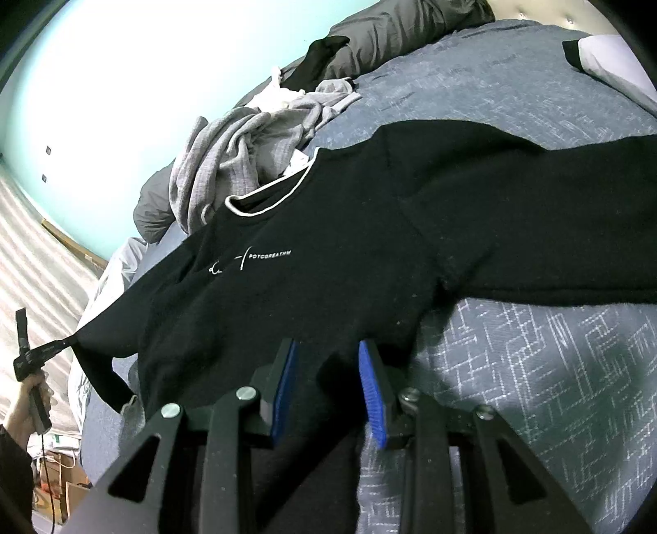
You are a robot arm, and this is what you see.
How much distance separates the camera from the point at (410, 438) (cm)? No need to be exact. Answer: The point at (410, 438) sits about 6 centimetres away.
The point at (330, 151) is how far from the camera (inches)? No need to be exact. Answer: Roughly 13 inches.
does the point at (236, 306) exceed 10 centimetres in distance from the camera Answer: Yes.
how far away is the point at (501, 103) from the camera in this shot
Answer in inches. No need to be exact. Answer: The camera is 8 inches from the point at (501, 103).
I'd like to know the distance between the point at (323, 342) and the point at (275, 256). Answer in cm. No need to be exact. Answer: Close to 12 centimetres.
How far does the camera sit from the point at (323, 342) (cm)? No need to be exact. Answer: I'd say 15 centimetres.
